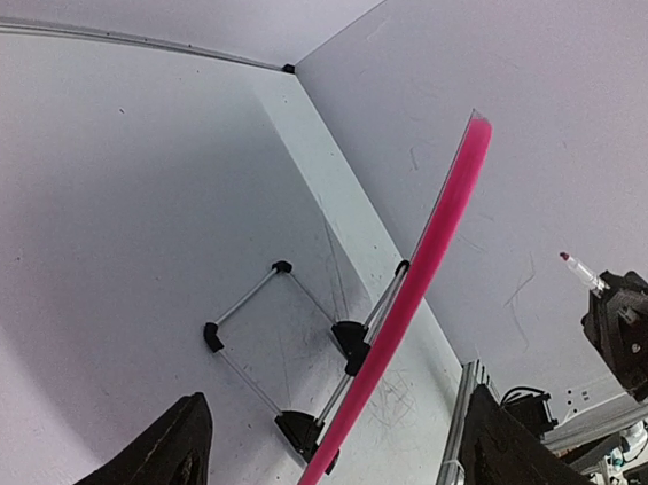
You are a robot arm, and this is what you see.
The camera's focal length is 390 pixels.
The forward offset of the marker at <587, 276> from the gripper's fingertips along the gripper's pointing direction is 11.0 centimetres.
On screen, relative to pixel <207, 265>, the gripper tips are lower.
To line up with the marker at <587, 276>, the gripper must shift right.
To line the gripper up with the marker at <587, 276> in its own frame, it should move 15.3 centimetres to the right and 3.6 centimetres down.
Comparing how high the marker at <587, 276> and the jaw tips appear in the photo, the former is higher.
